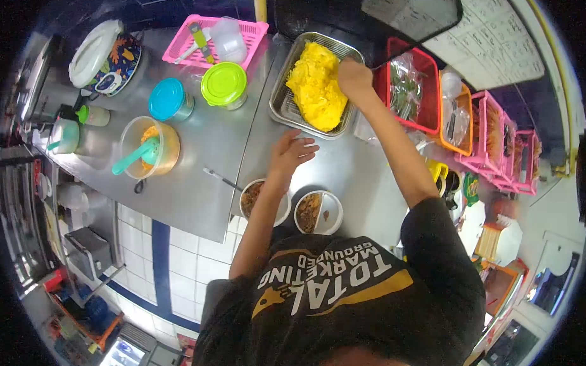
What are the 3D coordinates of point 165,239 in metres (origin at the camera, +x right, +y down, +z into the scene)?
(-1.077, 0.486, 1.349)

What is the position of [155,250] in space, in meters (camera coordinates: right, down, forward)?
(-1.237, 0.612, 1.354)

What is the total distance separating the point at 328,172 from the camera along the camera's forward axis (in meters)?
0.586

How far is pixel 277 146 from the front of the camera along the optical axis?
1.300 feet

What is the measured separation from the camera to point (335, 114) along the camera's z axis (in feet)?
1.575

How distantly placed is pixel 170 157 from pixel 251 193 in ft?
0.857

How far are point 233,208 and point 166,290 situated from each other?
166.7 centimetres

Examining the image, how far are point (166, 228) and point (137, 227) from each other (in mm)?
328

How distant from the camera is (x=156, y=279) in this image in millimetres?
1408

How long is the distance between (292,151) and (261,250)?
20.1 cm

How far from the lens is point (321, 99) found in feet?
1.538

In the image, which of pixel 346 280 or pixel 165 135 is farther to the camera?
pixel 165 135

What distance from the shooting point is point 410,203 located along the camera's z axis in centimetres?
31.7

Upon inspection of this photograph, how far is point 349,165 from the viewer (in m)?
0.584

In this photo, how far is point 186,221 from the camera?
54.6 centimetres

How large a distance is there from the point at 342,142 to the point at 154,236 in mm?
1659

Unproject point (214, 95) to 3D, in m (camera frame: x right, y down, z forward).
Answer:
(-0.187, -0.207, 0.402)

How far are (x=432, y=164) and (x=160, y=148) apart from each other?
786 mm

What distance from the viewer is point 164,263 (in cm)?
137.9
